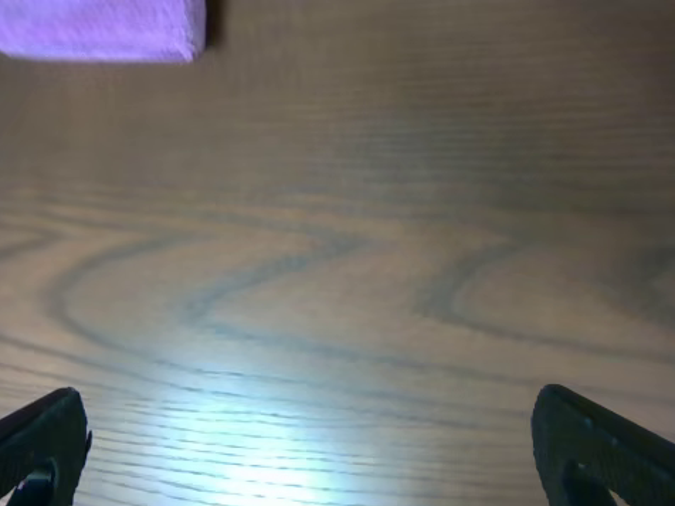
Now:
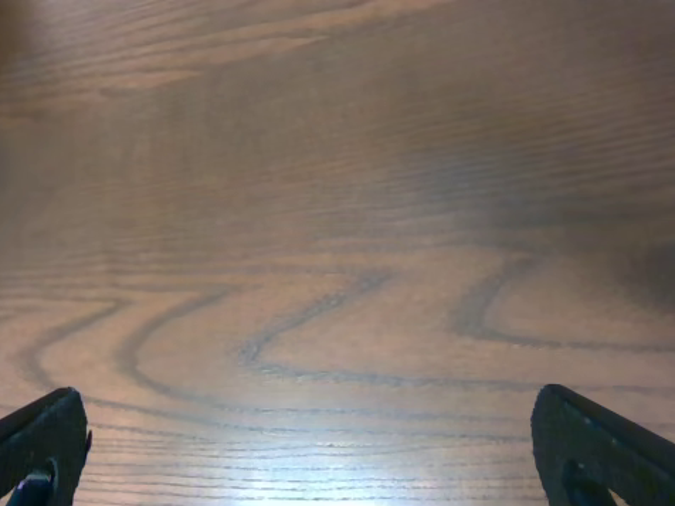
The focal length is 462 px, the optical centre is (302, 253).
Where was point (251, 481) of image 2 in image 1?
[186, 442]
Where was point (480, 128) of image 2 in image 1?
[479, 91]
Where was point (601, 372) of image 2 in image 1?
[560, 369]
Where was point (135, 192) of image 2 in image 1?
[74, 106]
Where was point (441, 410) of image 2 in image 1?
[395, 390]
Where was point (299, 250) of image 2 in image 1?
[262, 201]
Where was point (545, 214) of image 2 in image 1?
[532, 199]
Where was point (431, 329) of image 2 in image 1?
[396, 306]
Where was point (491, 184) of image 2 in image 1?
[481, 157]
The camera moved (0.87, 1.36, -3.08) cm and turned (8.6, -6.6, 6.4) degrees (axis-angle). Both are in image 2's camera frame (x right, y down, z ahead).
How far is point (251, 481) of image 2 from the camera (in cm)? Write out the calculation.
Same point in image 1: (186, 442)
Lens distortion: small
Corrected for the turn = (186, 442) rotated by (-8.6, 6.6, -6.4) degrees = (261, 534)
Parallax in y = 534 - 481 = 53 px
Pixels from centre = 534 - 253 = 281 px
Depth = (focal length · move down - pixels from centre · move ahead) / parallax = (462 · 1.36 - 281 · (-3.08)) / 53 = (628.32 - (-865.48)) / 53 = 1493.8 / 53 = 28.2 cm
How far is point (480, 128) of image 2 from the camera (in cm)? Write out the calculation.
Same point in image 1: (479, 91)
Lens distortion: small
Corrected for the turn = (479, 91) rotated by (-8.6, 6.6, -6.4) degrees = (518, 138)
Parallax in x = 518 - 480 = 38 px
Pixels from centre = 518 - 302 = 216 px
Depth = (focal length · move right - pixels from centre · move ahead) / parallax = (462 · 0.87 - 216 · (-3.08)) / 38 = (401.94 - (-665.28)) / 38 = 1067.22 / 38 = 28.1 cm
